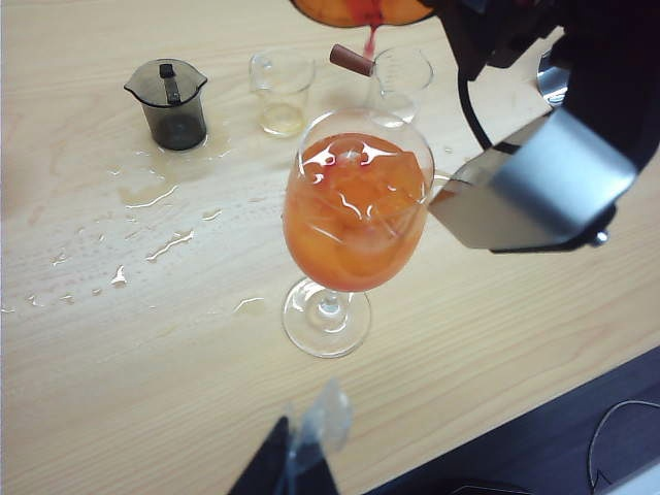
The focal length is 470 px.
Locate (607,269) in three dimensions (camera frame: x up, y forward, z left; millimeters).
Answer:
(-19, 436, -249)

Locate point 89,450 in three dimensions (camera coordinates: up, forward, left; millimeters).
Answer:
(-138, 323, 171)

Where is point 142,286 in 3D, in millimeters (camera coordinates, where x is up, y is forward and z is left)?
(-30, 382, 159)

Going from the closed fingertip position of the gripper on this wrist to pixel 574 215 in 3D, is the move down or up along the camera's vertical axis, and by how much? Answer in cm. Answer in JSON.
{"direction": "up", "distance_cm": 4.6}

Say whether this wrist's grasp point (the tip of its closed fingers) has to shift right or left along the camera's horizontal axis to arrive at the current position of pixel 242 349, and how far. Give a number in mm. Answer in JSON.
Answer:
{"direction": "left", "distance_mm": 66}

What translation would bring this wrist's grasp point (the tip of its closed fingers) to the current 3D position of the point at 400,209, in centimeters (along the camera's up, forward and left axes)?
(5.7, 13.0, -3.9)

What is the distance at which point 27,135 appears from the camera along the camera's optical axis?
1.439 ft

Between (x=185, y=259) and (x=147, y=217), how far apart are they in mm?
55

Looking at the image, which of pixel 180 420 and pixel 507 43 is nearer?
pixel 507 43

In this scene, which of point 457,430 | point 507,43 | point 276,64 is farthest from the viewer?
point 276,64

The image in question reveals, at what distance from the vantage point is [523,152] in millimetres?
107

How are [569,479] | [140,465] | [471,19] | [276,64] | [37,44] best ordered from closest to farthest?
[471,19]
[140,465]
[276,64]
[37,44]
[569,479]

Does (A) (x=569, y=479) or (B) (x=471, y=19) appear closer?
(B) (x=471, y=19)

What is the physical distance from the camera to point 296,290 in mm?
393

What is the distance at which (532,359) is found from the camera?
0.387 meters

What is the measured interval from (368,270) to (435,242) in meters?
0.209

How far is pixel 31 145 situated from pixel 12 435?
25.7 cm

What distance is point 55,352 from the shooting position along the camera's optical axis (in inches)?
13.79

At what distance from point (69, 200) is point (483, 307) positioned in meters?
0.371

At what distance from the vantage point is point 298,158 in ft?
0.739

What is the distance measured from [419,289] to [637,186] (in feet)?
0.894

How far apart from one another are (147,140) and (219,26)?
17.9cm

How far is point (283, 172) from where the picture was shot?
45.0 cm

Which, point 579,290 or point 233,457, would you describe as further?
point 579,290

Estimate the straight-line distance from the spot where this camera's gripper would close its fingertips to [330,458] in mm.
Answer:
267

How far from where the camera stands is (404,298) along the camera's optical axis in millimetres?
401

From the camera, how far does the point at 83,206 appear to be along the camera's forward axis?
16.12 inches
